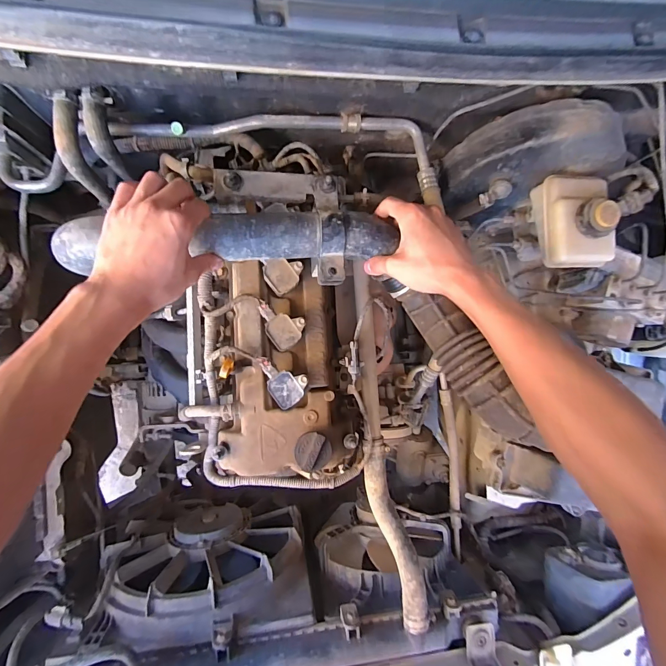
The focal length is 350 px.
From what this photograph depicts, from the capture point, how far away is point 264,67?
30.3 centimetres

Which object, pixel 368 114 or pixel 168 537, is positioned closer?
pixel 368 114

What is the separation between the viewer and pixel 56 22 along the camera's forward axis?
26.0 cm

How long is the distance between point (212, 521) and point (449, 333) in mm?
539

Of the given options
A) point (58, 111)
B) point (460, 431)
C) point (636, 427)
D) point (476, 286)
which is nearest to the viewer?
point (636, 427)

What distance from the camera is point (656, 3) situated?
13.82 inches

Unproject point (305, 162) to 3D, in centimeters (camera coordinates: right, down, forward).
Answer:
(-4.2, -25.7, 53.4)

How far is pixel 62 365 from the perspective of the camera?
0.266 metres

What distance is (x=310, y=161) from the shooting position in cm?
53.3

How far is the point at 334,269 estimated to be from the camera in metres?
0.446

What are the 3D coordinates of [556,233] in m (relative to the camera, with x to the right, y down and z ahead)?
(0.283, -0.126, 0.448)

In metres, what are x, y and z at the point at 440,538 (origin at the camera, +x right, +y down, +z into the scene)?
(0.201, 0.385, 0.662)

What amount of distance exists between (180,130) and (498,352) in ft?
1.593

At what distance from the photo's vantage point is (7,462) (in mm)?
225

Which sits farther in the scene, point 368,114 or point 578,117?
point 368,114

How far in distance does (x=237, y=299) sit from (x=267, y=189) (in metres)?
0.158

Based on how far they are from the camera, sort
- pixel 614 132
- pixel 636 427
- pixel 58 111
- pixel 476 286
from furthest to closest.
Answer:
1. pixel 614 132
2. pixel 58 111
3. pixel 476 286
4. pixel 636 427

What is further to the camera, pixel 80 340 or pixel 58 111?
pixel 58 111

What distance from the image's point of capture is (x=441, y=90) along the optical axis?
1.451 ft

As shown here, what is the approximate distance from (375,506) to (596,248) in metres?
0.486

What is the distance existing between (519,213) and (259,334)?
432 mm

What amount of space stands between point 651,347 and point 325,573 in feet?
2.156

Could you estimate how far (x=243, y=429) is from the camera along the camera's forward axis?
19.93 inches
